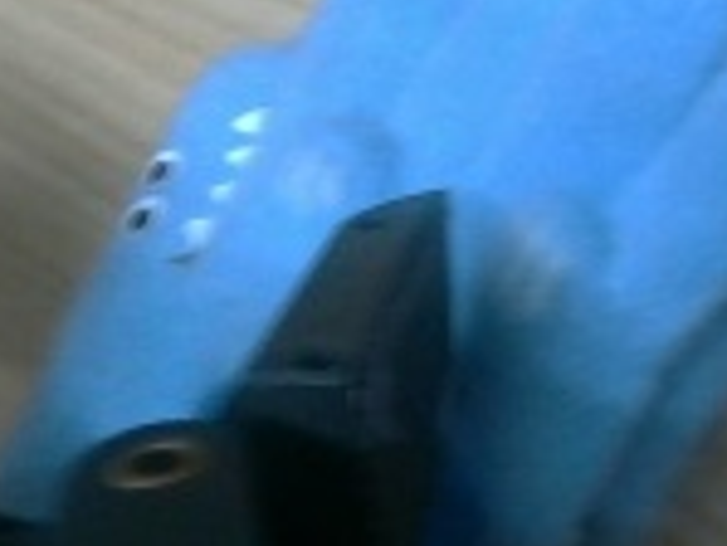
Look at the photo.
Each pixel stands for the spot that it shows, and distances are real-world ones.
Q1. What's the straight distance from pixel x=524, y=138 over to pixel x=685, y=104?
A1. 0.7 inches

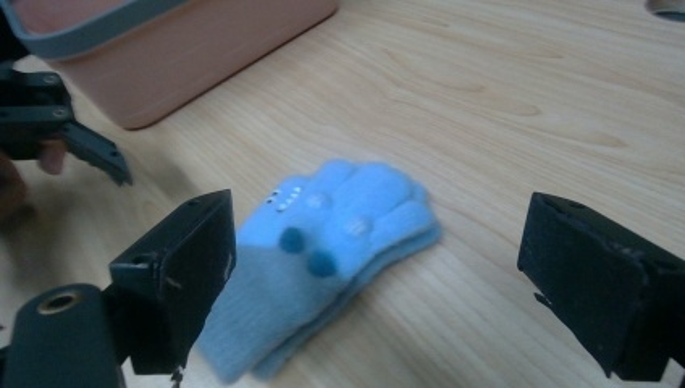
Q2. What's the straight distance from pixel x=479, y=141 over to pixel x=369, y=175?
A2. 3.1 inches

